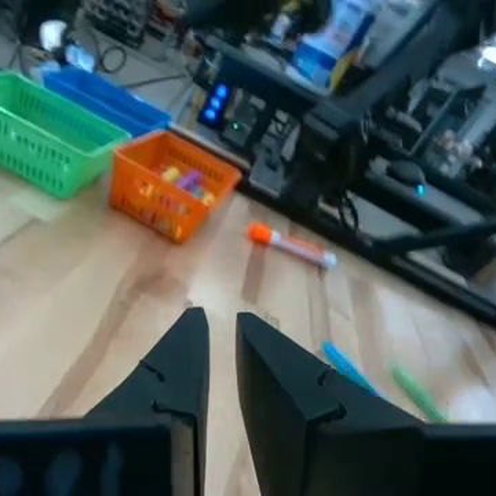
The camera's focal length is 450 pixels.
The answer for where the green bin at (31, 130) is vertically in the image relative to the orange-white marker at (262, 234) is up.
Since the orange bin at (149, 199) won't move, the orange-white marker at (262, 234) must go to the left in the image to meet it.
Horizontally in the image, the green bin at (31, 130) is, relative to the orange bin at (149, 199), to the left.
